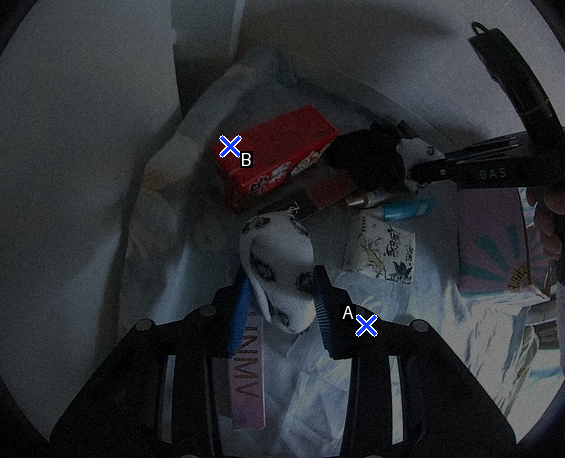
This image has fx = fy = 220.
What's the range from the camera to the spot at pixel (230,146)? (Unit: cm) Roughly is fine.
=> 14 cm
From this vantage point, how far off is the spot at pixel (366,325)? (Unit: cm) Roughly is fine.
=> 7 cm
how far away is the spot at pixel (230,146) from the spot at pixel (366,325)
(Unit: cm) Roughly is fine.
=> 13 cm
